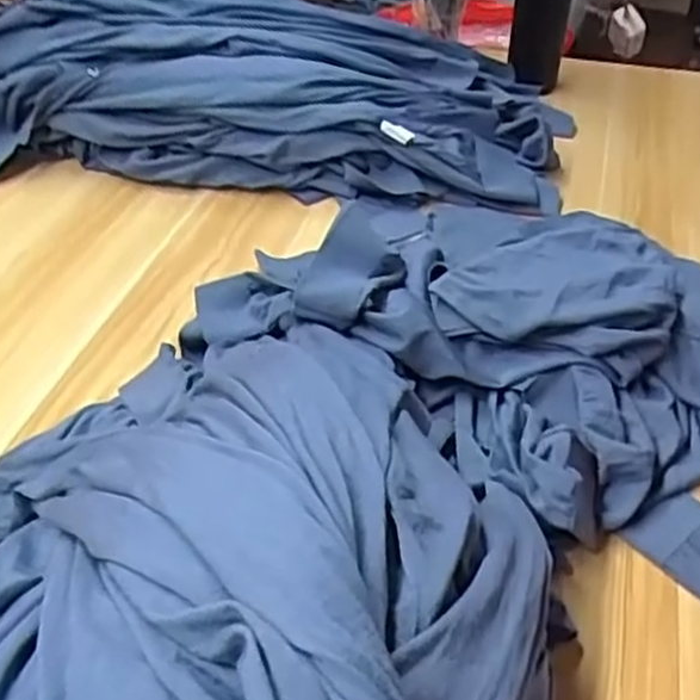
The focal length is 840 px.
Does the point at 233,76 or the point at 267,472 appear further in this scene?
the point at 233,76

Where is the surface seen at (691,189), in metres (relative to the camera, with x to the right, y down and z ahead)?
(0.609, -0.287, 1.506)

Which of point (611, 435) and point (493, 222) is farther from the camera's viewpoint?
point (493, 222)

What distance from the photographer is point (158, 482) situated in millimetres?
496

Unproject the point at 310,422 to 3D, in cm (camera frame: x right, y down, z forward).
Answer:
(-2.5, 4.5, 52.5)

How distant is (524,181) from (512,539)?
1.938 ft

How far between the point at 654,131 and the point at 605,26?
196 mm

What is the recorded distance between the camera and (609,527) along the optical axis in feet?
2.23

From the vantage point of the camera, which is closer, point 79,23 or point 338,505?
point 338,505

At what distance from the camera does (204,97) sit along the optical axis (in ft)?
3.30

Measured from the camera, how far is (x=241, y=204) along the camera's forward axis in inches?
40.93

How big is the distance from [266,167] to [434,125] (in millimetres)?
208

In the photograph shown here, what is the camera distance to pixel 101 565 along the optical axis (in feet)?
1.49

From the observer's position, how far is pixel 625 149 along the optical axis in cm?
145.8

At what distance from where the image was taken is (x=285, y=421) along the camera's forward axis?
1.721ft

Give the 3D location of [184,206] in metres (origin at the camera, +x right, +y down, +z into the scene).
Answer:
(-0.204, -0.176, 1.043)

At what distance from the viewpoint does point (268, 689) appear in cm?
37.5

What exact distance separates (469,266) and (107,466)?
419mm

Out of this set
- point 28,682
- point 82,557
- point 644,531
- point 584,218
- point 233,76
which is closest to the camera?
point 28,682

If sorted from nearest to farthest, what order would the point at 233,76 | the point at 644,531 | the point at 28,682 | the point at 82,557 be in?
1. the point at 28,682
2. the point at 82,557
3. the point at 644,531
4. the point at 233,76

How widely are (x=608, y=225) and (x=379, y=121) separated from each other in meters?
0.31

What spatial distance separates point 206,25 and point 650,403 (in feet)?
2.22

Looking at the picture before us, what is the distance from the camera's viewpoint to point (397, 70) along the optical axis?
1.07 metres
